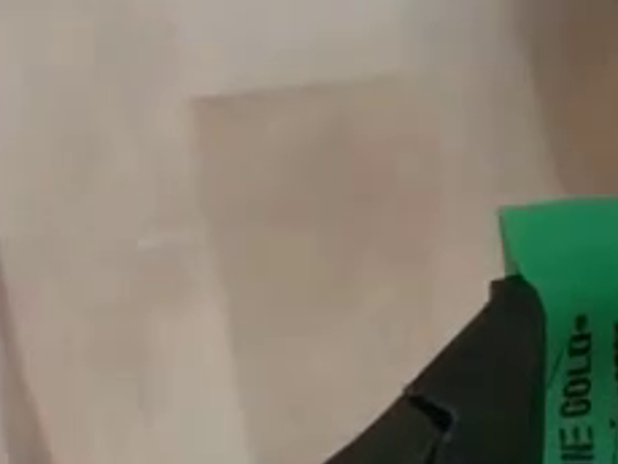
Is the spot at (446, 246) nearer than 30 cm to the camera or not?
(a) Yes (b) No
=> (a)
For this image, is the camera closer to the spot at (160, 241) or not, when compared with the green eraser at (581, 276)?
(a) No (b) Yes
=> (a)
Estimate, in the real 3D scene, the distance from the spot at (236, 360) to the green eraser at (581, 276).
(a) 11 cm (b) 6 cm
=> (a)
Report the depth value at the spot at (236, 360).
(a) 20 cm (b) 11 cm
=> (a)
